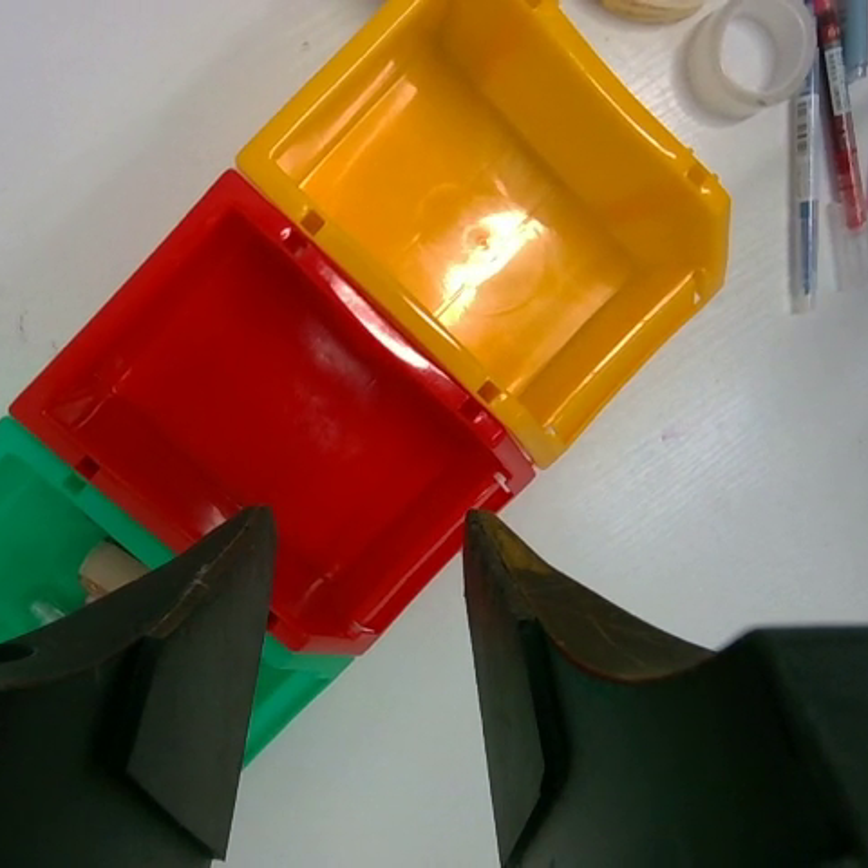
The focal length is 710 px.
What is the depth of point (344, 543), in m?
0.347
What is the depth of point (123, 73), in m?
0.303
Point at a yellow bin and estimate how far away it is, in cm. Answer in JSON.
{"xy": [471, 163], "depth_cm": 31.9}
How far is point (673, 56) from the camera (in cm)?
32.2
